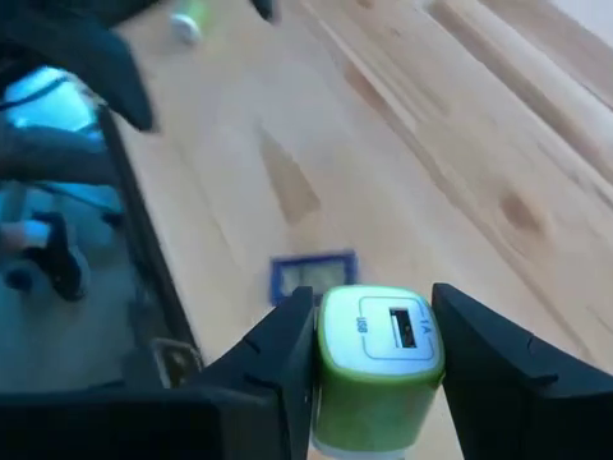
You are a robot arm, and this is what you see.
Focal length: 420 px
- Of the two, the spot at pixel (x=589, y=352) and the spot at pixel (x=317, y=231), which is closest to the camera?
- the spot at pixel (x=589, y=352)
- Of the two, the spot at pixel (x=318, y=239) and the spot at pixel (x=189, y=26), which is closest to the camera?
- the spot at pixel (x=318, y=239)
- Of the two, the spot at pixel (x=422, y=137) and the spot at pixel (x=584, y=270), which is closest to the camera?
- the spot at pixel (x=584, y=270)
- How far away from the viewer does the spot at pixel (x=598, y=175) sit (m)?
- around 0.277 m
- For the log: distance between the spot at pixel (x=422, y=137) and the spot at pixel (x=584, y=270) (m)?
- around 0.155 m
